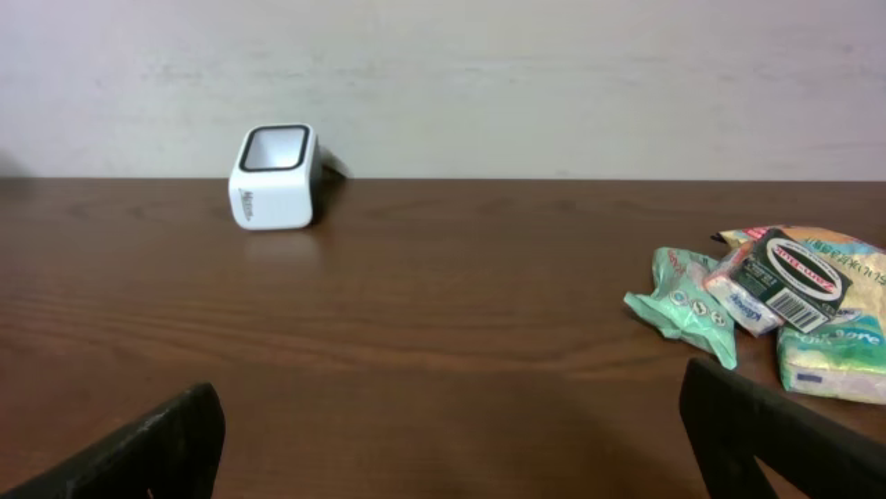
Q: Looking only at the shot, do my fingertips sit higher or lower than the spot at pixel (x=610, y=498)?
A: higher
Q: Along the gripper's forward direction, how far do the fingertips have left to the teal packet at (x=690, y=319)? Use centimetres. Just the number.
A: 20.5
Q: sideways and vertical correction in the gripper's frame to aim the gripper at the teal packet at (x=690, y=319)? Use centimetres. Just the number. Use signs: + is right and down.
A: [18.2, 11.2]
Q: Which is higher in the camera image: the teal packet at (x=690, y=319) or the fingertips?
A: the teal packet at (x=690, y=319)
